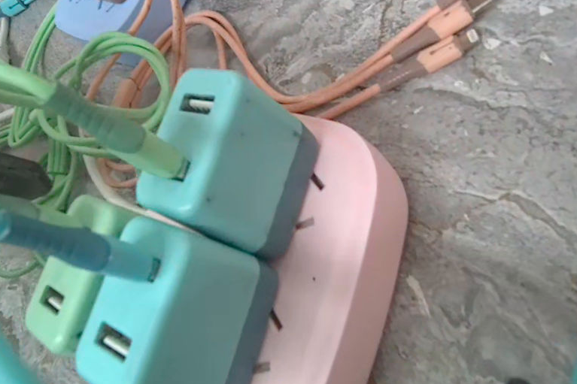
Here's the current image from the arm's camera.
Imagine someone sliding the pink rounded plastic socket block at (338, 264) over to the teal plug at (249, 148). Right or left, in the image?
left
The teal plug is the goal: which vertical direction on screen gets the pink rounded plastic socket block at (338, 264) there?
up
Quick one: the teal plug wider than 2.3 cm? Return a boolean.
true
